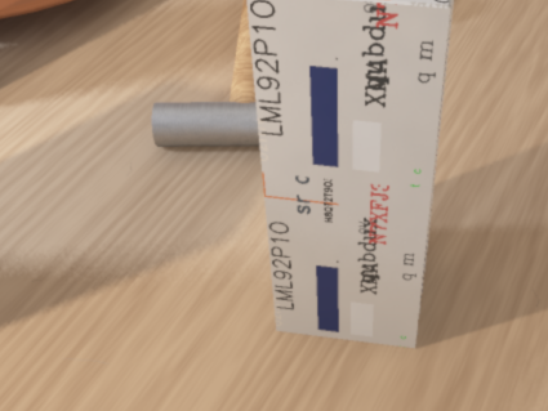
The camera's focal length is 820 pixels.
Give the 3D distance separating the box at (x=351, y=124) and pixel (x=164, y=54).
317 mm
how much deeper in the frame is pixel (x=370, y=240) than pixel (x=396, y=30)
69 mm
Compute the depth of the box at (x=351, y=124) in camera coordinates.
308 mm
